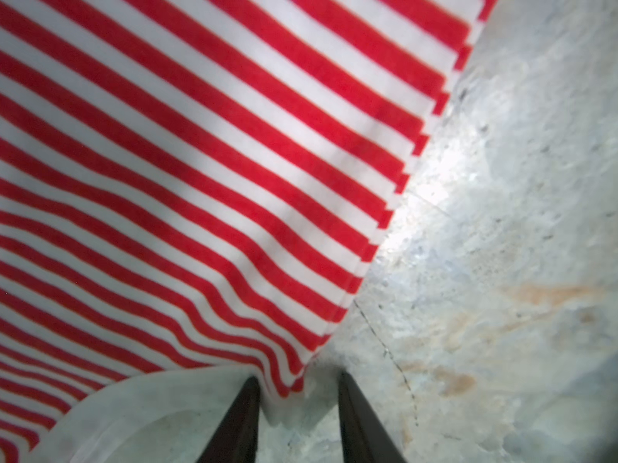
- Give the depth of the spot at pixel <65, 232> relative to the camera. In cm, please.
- I'd estimate 7.5 cm.
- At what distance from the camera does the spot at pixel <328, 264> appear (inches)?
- Its depth is about 3.0 in.
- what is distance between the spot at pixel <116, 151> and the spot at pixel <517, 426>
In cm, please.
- About 16.7 cm.
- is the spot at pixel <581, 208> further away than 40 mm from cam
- Yes
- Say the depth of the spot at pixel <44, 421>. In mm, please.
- 97 mm.
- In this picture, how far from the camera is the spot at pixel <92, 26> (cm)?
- Estimated at 6.0 cm.
